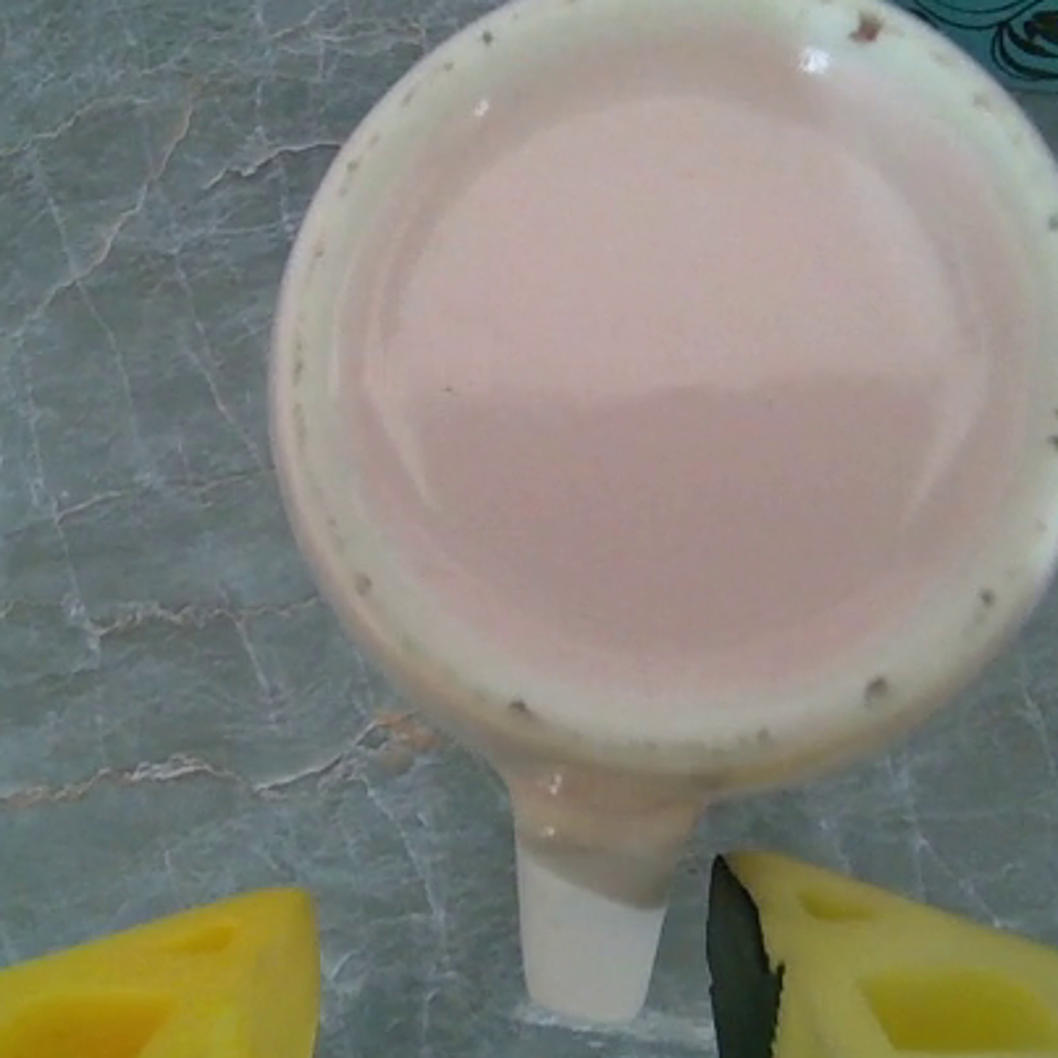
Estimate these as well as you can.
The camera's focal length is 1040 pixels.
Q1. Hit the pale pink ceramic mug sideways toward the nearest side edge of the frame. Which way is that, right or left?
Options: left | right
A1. right

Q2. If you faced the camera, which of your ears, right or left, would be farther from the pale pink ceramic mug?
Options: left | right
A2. right

